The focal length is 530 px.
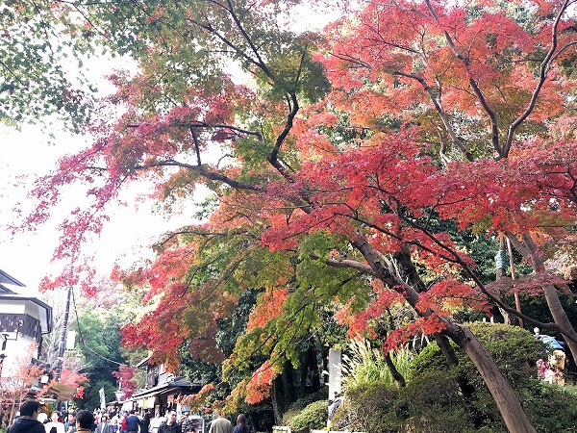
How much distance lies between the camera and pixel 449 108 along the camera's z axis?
10984 millimetres

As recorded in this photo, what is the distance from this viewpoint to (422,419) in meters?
8.86

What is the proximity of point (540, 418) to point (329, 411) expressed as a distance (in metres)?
4.54

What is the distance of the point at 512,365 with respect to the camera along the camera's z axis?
943 centimetres

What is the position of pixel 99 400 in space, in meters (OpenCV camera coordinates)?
(-14.51, 14.14, 40.72)

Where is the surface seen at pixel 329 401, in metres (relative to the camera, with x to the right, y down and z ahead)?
(0.96, 4.34, 12.45)

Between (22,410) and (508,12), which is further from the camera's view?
(508,12)

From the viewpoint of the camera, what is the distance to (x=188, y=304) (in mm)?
9742

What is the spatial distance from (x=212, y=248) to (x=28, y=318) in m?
19.2

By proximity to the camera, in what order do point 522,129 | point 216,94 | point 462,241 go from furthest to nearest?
1. point 462,241
2. point 522,129
3. point 216,94

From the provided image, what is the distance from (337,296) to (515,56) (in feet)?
19.0

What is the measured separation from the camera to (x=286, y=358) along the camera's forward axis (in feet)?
35.6

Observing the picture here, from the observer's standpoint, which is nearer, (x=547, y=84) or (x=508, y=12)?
(x=547, y=84)

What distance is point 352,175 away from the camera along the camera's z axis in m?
7.09

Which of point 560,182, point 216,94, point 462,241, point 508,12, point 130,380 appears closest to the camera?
point 560,182

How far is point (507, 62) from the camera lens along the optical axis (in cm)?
987

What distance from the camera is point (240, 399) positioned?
13.0 metres

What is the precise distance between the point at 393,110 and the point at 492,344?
499cm

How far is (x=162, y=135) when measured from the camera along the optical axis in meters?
8.45

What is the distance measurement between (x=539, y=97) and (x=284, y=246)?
569cm

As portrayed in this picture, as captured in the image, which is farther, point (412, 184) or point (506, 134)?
point (506, 134)

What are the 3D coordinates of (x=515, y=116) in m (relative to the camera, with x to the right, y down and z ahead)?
(4.34, -1.90, 10.11)

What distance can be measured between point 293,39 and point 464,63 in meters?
3.52
